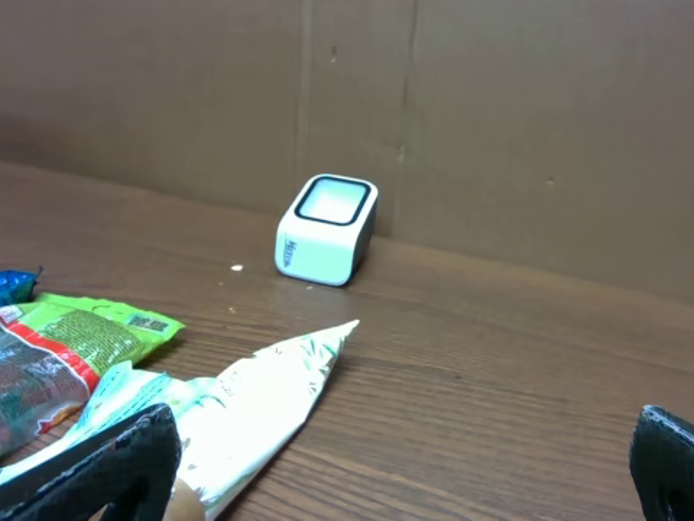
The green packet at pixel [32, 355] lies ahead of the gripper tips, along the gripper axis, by 0.188m.
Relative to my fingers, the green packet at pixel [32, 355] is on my left.
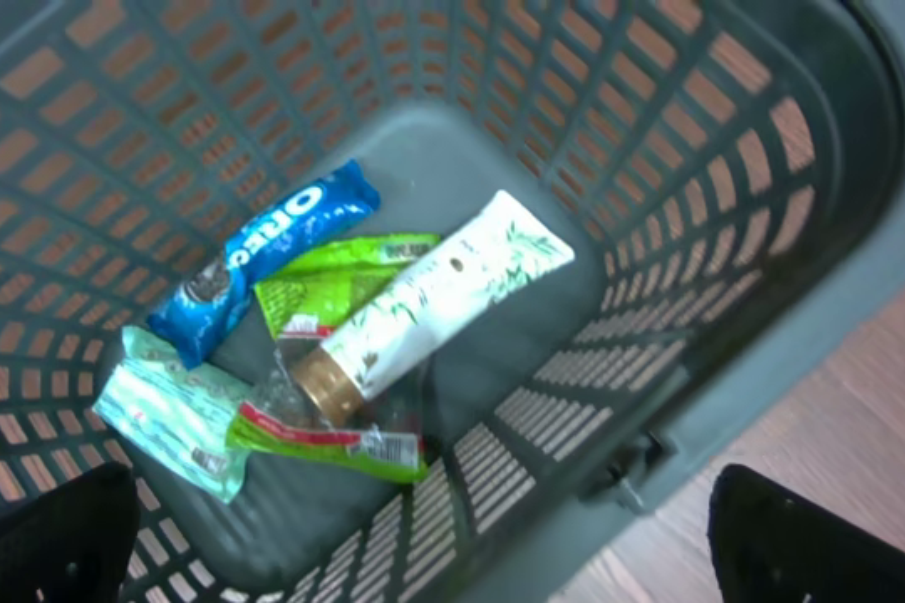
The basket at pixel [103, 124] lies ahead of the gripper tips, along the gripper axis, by 0.225m.
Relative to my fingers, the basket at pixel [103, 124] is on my left.
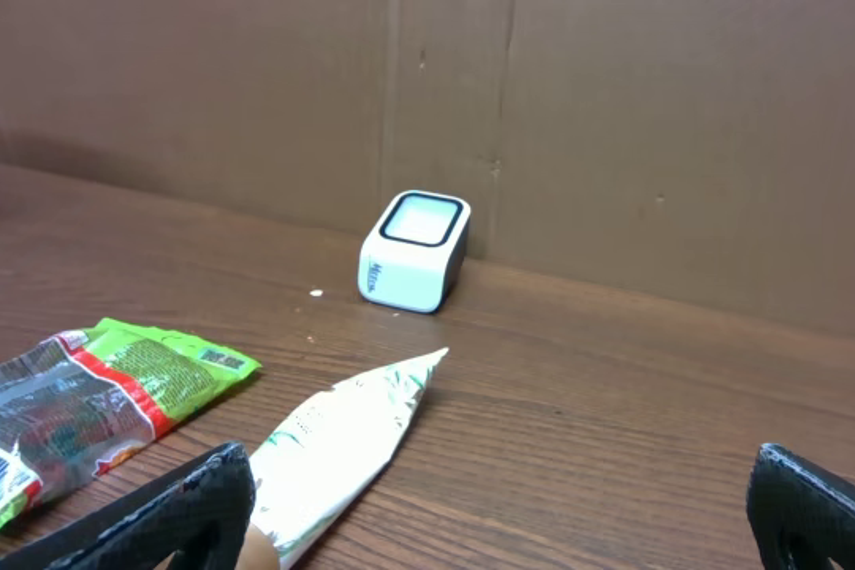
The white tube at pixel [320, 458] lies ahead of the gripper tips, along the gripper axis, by 0.149m.
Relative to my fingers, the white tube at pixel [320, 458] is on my left.
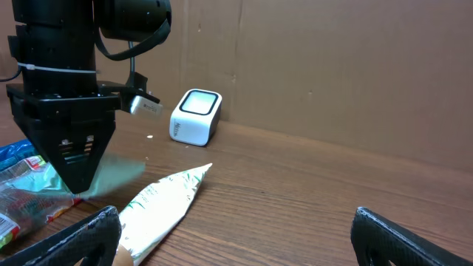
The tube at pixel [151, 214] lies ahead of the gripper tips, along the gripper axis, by 0.148m.
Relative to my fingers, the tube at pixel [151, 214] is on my left.
